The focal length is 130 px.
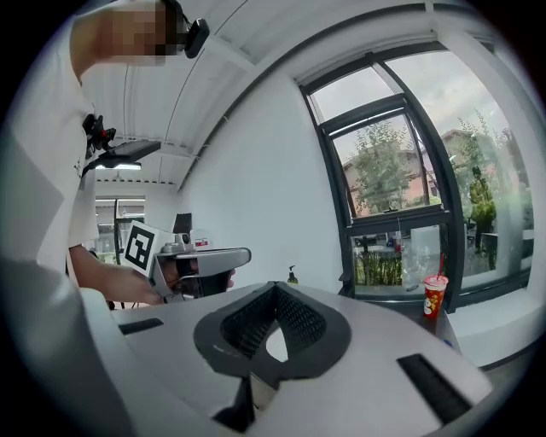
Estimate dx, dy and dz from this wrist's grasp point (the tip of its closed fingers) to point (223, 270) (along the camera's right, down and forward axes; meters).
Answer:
(-0.066, 0.018, 0.057)

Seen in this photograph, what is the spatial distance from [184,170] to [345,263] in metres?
3.236

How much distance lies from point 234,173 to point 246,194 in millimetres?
333

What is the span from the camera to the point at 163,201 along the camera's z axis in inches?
109.66

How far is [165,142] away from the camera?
5.203ft

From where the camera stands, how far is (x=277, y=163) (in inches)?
37.54

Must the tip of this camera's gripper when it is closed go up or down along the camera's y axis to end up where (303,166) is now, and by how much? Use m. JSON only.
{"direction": "up", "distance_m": 0.415}

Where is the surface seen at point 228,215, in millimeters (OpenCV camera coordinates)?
(-535, -47, 1402)

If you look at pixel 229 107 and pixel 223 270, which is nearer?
pixel 223 270

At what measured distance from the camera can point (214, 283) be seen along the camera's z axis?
19.3 cm

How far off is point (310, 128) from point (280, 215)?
27.20 inches

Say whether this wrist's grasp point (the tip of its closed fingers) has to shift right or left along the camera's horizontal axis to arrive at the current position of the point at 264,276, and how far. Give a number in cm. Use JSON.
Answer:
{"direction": "left", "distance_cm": 9.4}

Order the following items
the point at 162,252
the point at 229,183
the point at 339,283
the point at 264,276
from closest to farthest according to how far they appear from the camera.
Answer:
the point at 162,252 < the point at 339,283 < the point at 264,276 < the point at 229,183

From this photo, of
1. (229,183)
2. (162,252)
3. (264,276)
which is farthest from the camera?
(229,183)

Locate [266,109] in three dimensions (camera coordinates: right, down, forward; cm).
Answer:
(-8.6, -104.8, 100.7)

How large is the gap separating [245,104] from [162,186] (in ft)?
10.548

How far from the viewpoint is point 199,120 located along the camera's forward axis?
1424 mm

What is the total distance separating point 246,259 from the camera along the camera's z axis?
0.597 ft

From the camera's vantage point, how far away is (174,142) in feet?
5.508

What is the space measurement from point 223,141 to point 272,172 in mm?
1085

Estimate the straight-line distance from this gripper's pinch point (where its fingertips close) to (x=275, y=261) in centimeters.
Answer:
91.2

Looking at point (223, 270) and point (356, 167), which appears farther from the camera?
point (356, 167)

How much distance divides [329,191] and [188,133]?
2.260m

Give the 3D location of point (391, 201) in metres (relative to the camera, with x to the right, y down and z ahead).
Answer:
(0.773, -0.125, 0.688)

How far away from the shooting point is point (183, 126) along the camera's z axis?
1441 mm

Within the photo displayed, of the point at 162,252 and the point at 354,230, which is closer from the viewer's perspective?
the point at 162,252

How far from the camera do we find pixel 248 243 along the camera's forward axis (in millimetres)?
1181
